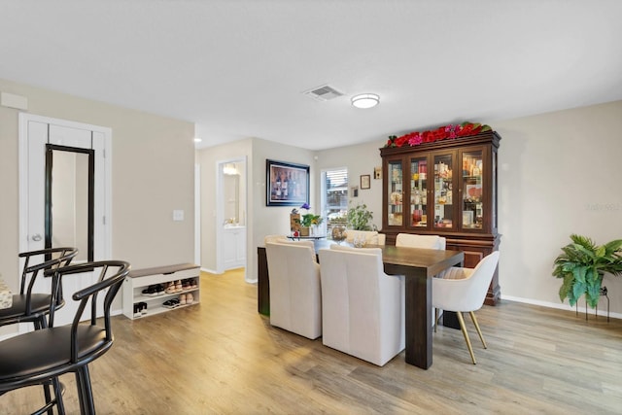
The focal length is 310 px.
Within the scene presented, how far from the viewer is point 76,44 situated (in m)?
2.25

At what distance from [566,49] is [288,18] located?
2070 mm

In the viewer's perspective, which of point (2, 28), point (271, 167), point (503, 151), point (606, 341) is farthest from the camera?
point (271, 167)

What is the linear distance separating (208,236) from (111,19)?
442 cm

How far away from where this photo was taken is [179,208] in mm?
4133

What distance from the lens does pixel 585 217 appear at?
3.64m

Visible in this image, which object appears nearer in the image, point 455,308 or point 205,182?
point 455,308

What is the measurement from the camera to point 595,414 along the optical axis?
1.84 meters

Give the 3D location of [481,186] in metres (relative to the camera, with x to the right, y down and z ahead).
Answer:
(2.18, -0.27, 4.00)

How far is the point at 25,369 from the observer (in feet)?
3.63

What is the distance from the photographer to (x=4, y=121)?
287cm

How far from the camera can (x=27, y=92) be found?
2.99 m

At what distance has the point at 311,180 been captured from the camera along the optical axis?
6316mm

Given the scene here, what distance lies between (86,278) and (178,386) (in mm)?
2034

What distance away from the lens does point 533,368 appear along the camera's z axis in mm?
2354

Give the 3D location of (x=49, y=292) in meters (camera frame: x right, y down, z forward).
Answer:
(-2.69, 0.87, 3.21)

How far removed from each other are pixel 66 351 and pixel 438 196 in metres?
4.25

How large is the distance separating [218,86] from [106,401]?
2.66 m

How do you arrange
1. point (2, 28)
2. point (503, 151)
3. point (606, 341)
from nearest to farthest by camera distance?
1. point (2, 28)
2. point (606, 341)
3. point (503, 151)

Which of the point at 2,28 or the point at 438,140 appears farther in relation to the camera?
the point at 438,140

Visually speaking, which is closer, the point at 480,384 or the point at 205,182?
the point at 480,384

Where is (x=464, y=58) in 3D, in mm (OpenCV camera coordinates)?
(1205, -1171, 2461)

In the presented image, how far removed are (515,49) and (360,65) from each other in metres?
1.14
